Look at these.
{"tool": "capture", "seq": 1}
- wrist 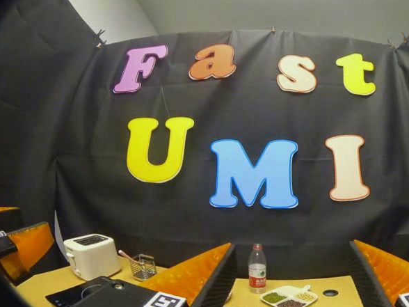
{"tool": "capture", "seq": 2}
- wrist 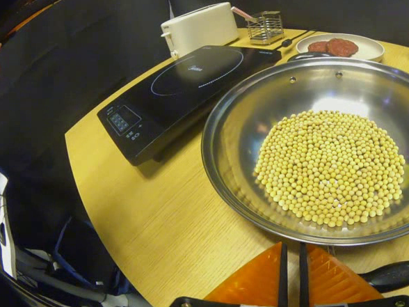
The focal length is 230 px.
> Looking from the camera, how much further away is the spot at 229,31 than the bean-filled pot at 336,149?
Approximately 387 mm
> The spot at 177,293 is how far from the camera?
Approximately 182 mm
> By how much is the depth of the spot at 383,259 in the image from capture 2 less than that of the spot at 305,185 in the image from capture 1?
648 mm
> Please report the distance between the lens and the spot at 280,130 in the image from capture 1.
Approximately 853 mm
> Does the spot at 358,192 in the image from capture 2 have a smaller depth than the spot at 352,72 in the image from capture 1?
Yes
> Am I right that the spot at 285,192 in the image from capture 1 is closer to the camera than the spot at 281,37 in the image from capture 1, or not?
Yes
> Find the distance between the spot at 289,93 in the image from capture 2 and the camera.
Approximately 264 mm
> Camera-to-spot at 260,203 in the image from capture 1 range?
Approximately 816 mm
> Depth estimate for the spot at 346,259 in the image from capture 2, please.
Approximately 143 mm
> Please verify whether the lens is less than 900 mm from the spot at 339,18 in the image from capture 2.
Yes
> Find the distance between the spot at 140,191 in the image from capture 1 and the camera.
Approximately 977 mm
